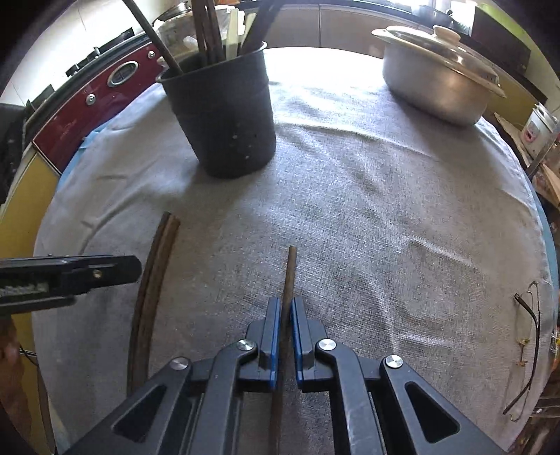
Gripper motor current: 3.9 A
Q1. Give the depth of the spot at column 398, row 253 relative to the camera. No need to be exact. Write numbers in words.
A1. fourteen centimetres

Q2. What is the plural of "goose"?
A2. The plural of "goose" is "geese".

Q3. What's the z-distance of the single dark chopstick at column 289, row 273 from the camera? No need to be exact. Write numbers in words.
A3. fourteen centimetres

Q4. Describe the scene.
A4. A black gripper reaches over a table covered with a grey cloth, with a thin brown stick between its fingers. Two more brown sticks lie side by side to the left. A dark container holding utensils and a silver lidded pot stand toward the back.

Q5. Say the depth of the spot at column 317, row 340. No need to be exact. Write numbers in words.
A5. eight centimetres

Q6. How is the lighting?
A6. Fairly bright and even.

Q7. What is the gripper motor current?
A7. The gripper motor current is 3.9 A.

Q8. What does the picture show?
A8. A black gripper is positioned around a thin brown stick on a grey cloth, near a dark utensil holder and a metal pot.

